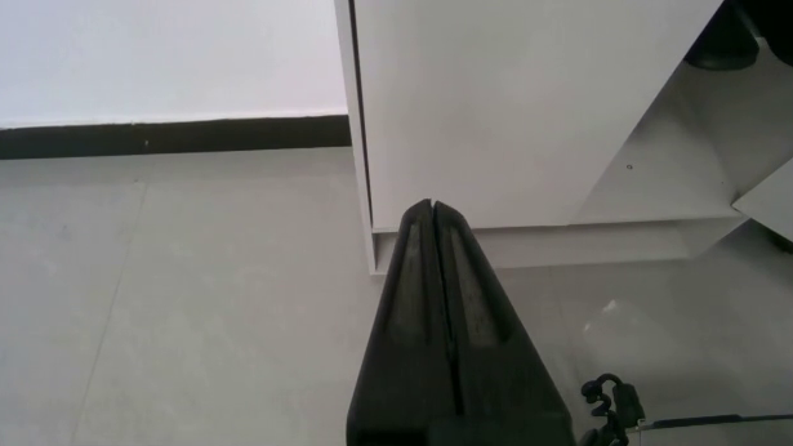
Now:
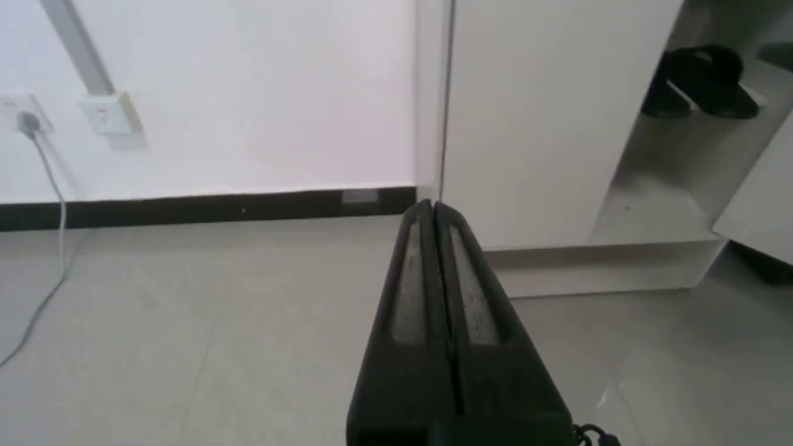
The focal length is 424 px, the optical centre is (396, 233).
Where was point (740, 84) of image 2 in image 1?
out of view
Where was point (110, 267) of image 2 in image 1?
out of view
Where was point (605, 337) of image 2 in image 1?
[576, 323]
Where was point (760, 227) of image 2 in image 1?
out of view
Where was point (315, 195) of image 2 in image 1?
[234, 125]
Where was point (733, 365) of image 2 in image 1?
[719, 362]
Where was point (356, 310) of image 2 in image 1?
[281, 282]
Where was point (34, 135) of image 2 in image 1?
out of view
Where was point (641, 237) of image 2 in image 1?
[641, 213]
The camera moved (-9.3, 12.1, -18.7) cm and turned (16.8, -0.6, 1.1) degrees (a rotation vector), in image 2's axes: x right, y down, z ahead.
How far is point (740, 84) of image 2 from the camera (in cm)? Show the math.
Match in image 1: out of view, so can't triangulate
Depth ~ 64.7 cm
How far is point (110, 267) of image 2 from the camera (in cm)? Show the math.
Match in image 1: out of view, so can't triangulate
Depth ~ 86.5 cm
